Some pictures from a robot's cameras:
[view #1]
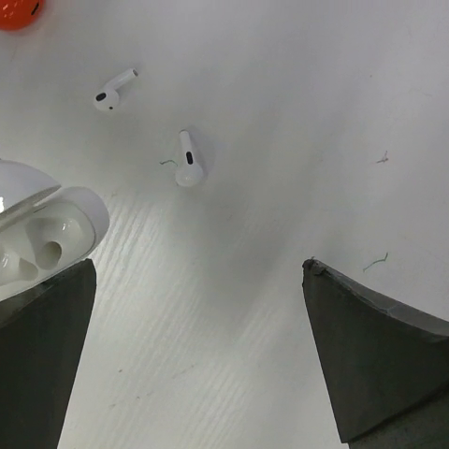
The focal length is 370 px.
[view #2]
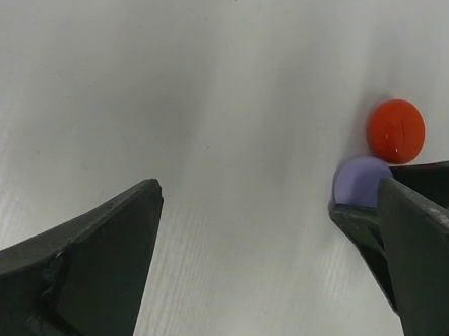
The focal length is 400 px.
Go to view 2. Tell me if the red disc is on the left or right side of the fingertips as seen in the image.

right

